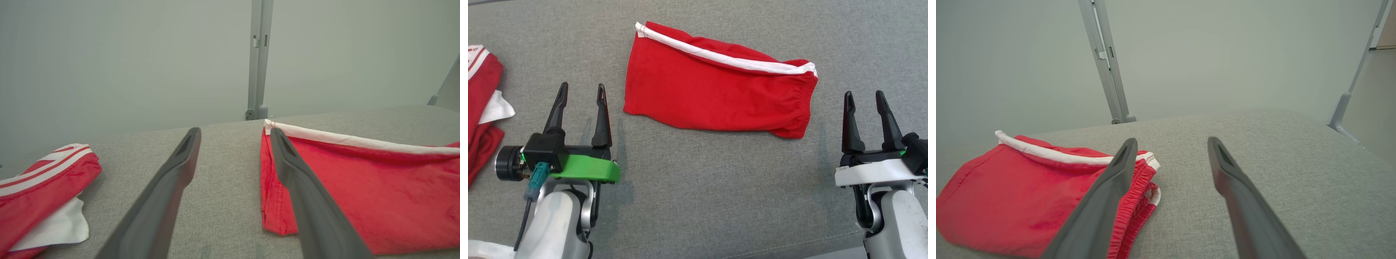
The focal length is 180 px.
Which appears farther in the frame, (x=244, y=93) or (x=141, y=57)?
(x=244, y=93)

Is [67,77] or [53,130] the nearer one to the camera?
[67,77]

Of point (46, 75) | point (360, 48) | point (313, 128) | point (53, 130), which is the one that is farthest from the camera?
point (360, 48)

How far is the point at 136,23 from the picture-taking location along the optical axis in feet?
1.575

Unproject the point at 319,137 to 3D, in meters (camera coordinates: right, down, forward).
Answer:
(0.122, 0.018, 0.239)

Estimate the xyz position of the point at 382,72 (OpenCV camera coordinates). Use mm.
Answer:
(644, -219, 725)

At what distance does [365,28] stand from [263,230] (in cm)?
78.0

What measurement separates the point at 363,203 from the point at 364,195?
0.012 meters

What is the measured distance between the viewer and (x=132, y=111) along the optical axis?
606mm

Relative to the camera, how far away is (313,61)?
651mm

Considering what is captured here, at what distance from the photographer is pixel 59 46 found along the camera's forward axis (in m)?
0.468

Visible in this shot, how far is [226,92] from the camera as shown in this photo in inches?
25.00

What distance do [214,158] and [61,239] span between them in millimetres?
183

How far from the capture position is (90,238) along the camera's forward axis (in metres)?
0.170

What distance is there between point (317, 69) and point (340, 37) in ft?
0.412

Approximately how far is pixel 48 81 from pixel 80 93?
0.292 ft

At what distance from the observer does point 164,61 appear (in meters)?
0.545

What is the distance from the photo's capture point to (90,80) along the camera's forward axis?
1.735 feet

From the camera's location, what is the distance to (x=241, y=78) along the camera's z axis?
2.040 ft

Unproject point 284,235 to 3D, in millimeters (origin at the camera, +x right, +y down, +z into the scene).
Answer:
(53, 110, 171)

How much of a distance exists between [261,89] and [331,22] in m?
0.322

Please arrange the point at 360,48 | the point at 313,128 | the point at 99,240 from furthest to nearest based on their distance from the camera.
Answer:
the point at 360,48 → the point at 313,128 → the point at 99,240
